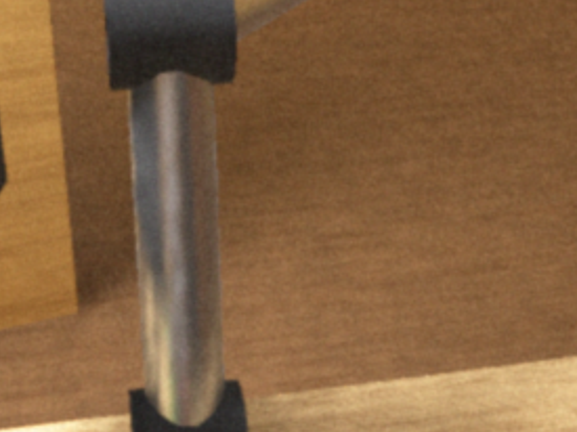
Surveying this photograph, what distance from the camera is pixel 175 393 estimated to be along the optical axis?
59.0 cm

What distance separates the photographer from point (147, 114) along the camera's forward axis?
54.0 cm

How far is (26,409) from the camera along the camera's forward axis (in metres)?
1.651

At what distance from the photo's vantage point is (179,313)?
1.884 ft
